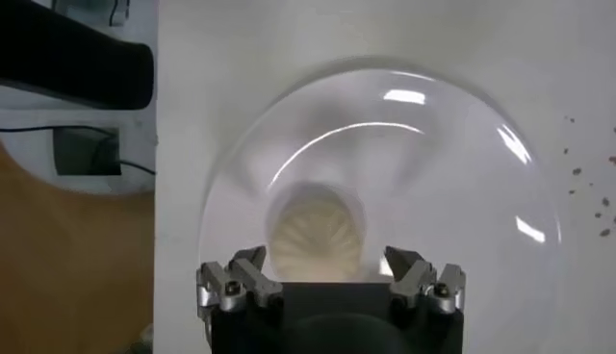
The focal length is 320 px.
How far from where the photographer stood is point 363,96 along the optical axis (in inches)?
11.14

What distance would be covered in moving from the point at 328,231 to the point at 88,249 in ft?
3.746

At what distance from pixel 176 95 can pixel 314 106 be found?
0.435 ft

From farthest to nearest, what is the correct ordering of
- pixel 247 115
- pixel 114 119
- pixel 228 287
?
1. pixel 114 119
2. pixel 247 115
3. pixel 228 287

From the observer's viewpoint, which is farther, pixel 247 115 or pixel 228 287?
pixel 247 115

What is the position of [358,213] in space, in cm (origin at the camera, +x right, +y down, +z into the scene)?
(4.3, 3.0, 29.4)

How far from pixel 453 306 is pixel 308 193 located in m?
0.167

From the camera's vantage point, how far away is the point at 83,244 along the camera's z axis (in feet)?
3.515

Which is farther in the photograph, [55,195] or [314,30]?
[55,195]

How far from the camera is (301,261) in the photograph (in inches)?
9.65

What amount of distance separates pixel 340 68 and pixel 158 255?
24.3 cm

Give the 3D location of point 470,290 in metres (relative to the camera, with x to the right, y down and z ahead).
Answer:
(0.148, 0.102, 0.295)

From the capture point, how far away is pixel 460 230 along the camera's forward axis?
29.6cm

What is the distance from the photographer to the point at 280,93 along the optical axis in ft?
0.992

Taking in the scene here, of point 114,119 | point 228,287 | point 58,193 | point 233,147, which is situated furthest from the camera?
point 58,193

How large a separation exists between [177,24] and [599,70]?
413 millimetres

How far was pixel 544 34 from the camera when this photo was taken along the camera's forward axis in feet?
1.019

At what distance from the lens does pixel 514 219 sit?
294 millimetres

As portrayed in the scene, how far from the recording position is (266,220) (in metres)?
0.288

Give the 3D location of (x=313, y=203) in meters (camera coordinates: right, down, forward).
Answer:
(0.001, 0.019, 0.270)

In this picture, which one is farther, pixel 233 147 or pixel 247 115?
pixel 247 115

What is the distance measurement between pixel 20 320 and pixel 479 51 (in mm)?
1507

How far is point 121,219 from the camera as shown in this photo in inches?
42.29
